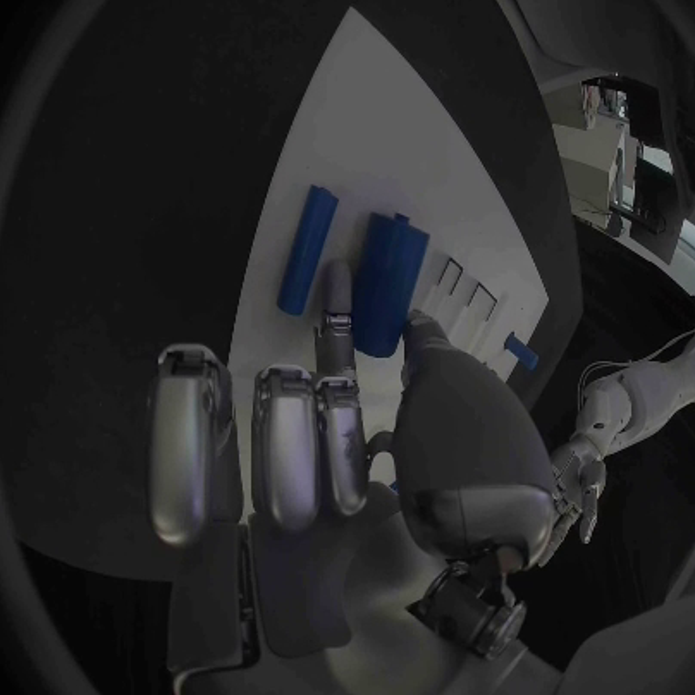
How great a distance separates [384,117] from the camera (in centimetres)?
9.9

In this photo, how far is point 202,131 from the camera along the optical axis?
7.5cm

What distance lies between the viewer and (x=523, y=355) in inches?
8.65

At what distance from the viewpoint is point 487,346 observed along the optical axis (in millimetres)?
229

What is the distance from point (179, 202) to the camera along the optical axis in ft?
0.28

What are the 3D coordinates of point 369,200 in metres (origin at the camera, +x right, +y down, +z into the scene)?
(0.011, -0.064, 0.117)

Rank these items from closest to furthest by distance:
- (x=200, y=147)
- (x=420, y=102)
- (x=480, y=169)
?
(x=200, y=147), (x=420, y=102), (x=480, y=169)

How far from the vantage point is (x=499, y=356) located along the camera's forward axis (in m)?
0.26

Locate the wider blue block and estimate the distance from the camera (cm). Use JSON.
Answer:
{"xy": [389, 276], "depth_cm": 11.3}

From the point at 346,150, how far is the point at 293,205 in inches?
1.38

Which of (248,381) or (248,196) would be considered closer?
(248,196)

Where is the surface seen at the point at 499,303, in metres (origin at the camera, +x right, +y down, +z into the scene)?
(0.160, -0.038, 0.210)

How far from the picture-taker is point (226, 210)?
0.10 m

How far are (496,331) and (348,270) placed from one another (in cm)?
19.5

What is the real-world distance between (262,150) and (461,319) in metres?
0.17

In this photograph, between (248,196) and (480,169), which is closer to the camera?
(248,196)

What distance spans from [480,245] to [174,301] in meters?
0.22

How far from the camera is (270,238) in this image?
4.12 inches
